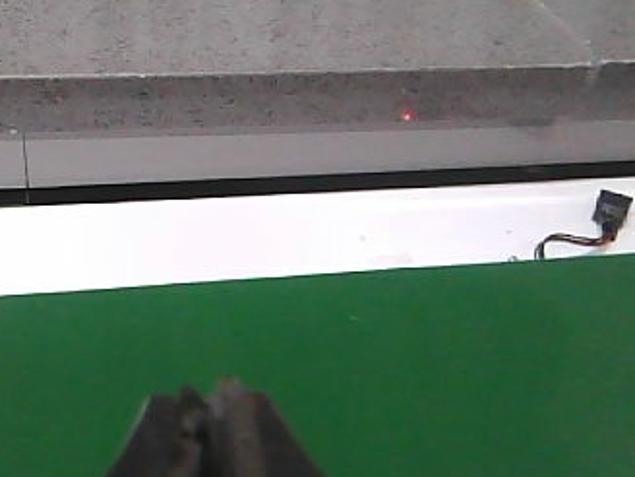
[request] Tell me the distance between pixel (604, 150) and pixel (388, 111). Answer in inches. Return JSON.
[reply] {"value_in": 7.1}
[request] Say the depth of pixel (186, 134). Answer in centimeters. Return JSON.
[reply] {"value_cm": 61.3}
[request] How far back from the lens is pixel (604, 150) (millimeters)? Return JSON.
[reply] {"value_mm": 717}
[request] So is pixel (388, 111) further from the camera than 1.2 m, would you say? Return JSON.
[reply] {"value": false}
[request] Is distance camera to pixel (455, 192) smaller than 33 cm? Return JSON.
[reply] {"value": false}
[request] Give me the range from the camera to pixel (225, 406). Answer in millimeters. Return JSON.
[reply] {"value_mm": 112}
